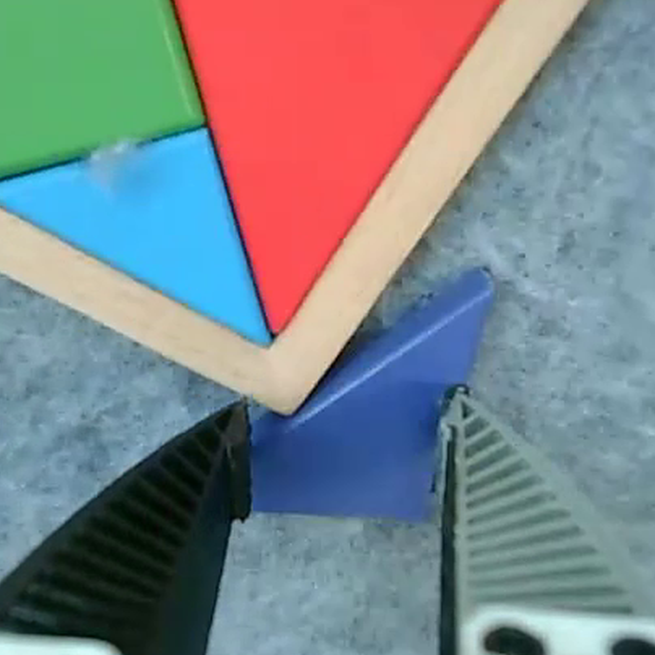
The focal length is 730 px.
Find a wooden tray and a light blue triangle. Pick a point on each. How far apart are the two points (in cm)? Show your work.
Wooden tray: pixel (441, 154), depth ≈ 10.3 cm
Light blue triangle: pixel (154, 227), depth ≈ 10.7 cm
Gap in the image plane ≈ 4.2 cm
Depth gap = 10.7 - 10.3 = 0.4 cm
Straight-line distance = √(gap in the image plane² + depth gap²) = √(4.2² + 0.4²) = 4.2 cm
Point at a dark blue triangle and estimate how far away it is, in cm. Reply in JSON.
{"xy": [376, 389], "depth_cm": 12.1}
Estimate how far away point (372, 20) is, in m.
0.095
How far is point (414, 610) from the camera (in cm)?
15.0
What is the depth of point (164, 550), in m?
0.094
